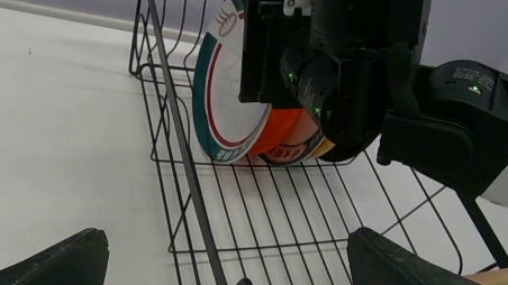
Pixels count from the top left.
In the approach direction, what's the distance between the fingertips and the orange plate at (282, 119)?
30.0cm.

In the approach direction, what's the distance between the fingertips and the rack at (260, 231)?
20.8cm.

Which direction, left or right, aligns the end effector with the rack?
Right.

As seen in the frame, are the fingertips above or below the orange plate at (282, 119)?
Below.

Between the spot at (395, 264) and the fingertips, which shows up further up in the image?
The fingertips.

